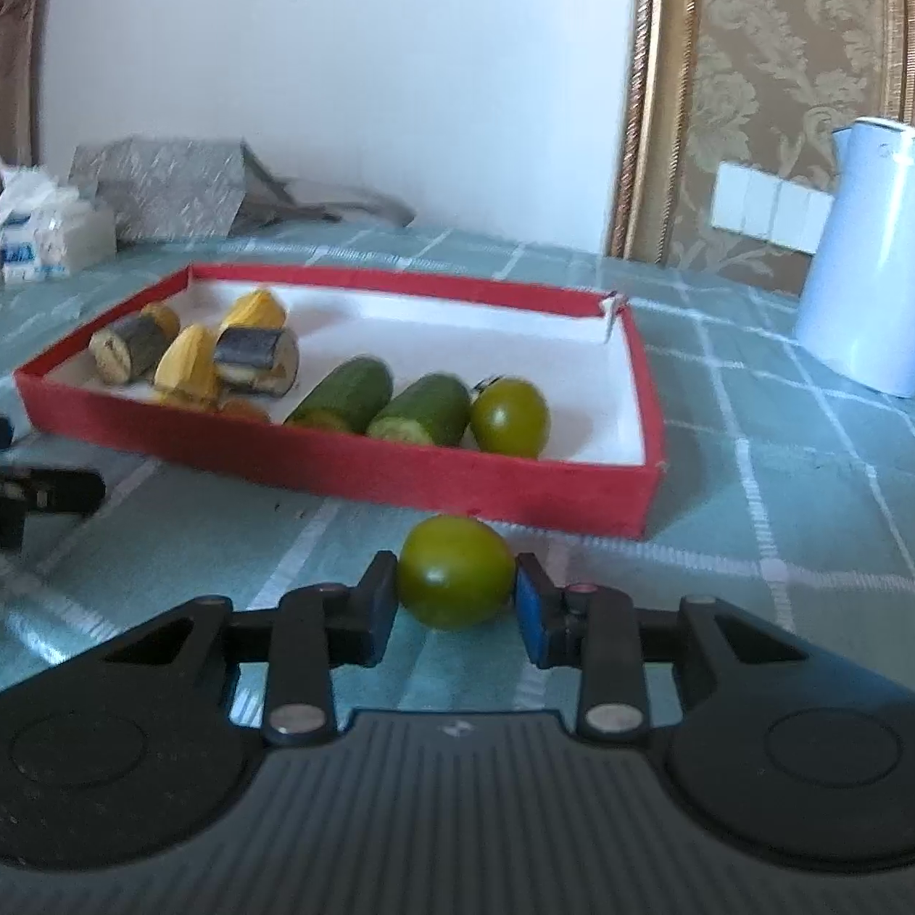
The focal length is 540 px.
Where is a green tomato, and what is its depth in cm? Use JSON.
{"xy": [457, 569], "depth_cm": 12.7}
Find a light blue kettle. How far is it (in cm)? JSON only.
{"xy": [876, 301], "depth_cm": 34.4}
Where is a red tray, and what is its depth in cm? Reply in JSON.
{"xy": [550, 494], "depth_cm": 19.2}
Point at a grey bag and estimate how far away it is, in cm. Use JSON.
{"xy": [167, 190], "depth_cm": 52.8}
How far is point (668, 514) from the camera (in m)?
0.217
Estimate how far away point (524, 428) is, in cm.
21.7
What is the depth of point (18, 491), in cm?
13.7
